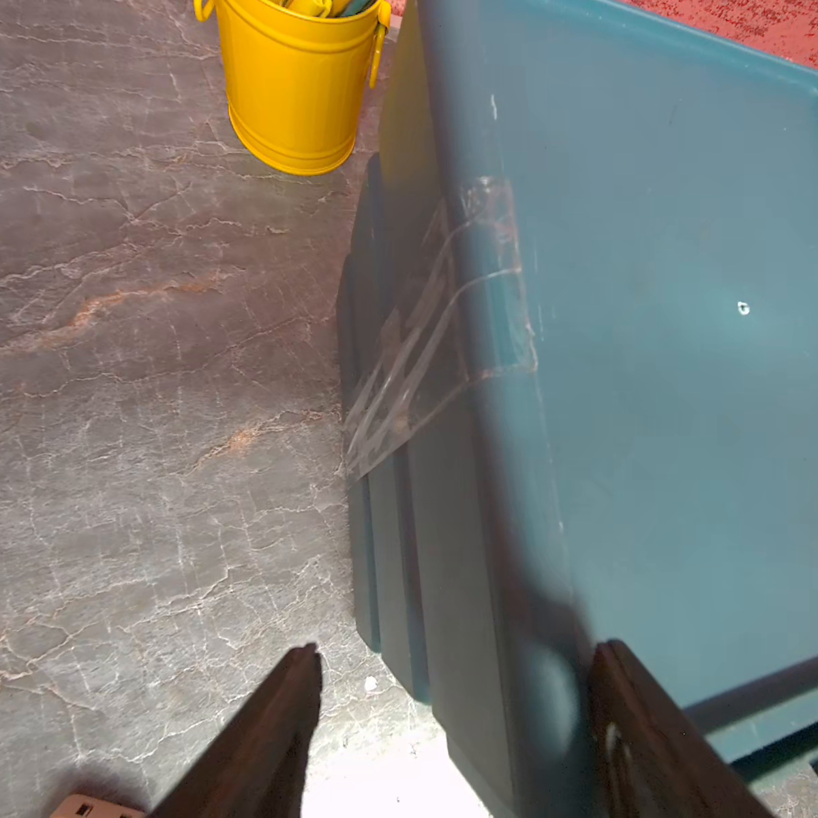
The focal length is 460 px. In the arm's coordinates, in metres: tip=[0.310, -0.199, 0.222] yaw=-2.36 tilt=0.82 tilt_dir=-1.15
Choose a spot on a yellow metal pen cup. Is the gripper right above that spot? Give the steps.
Yellow metal pen cup: pixel (298, 61)
Going straight down, the gripper lands at: (334, 589)
Error right in the picture ≈ -0.050 m
Error up in the picture ≈ 0.273 m
Picture right, in the arm's axes = (cos(yaw), sin(yaw)) = (cos(-2.36), sin(-2.36)) = (-0.710, -0.704)
Picture up, in the arm's axes = (-sin(yaw), cos(yaw)) = (0.704, -0.710)
Move = error right * picture right + error up * picture up = -0.050 * (-0.710, -0.704) + 0.273 * (0.704, -0.710) = (0.228, -0.159) m
New position = tip + move = (0.310, -0.199) + (0.228, -0.159) = (0.538, -0.358) m
Distance to move = sqrt(0.228^2 + (-0.159)^2) = 0.278 m
Lined up (within 0.02 m)? 0.278 >= 0.02, so no
